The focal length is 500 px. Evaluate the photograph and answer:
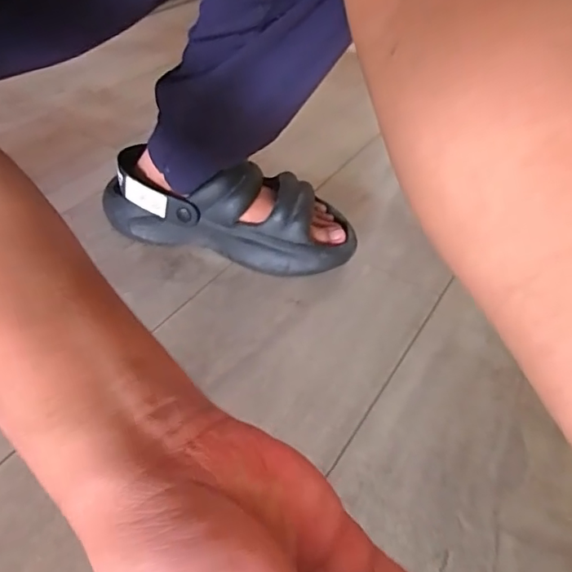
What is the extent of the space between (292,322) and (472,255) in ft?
0.97

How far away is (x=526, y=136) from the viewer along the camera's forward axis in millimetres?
177

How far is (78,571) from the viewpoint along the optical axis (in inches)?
10.99

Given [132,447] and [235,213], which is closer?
[132,447]

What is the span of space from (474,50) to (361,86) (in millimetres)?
732

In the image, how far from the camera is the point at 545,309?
0.16m

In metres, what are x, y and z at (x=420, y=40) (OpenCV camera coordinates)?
(0.048, -0.089, 0.216)

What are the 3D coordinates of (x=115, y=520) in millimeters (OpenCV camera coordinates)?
(-47, 65, 125)

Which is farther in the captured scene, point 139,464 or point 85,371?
point 85,371

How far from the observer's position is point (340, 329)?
48.2cm

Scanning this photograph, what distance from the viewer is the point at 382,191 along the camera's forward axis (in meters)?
0.69

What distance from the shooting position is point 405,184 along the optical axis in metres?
0.23

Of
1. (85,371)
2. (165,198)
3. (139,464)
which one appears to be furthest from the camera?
(165,198)

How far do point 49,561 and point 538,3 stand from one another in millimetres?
365

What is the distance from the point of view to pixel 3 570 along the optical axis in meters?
0.27

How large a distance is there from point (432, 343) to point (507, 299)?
32.4cm

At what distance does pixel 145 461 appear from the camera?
0.14 m

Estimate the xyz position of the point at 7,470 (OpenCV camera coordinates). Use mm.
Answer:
(-202, 134, 323)

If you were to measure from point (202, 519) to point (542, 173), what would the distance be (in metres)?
0.14

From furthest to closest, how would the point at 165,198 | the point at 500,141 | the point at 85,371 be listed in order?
the point at 165,198 → the point at 500,141 → the point at 85,371

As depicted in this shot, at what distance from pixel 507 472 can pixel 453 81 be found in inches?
12.22

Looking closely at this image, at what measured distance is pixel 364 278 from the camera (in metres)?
0.55
